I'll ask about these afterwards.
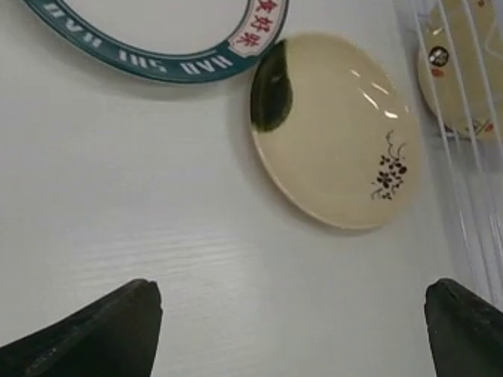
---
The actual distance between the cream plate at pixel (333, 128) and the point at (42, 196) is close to 0.211 m.
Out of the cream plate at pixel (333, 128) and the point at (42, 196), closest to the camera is the point at (42, 196).
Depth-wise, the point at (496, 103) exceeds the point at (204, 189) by 0.081 m.
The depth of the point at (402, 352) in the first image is 0.407 m.
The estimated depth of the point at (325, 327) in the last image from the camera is 0.382 m.
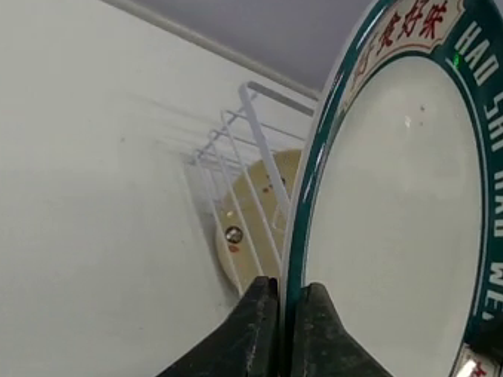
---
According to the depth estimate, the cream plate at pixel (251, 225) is 0.566 m from the camera.
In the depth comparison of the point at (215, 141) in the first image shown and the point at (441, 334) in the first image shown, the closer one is the point at (441, 334) in the first image shown.
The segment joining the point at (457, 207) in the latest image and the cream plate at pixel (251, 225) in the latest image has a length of 0.338 m.
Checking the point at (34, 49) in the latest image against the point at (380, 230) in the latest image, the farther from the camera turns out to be the point at (34, 49) in the latest image.
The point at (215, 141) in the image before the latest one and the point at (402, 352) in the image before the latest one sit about 0.200 m from each other.
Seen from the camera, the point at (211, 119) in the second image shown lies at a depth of 0.704 m.
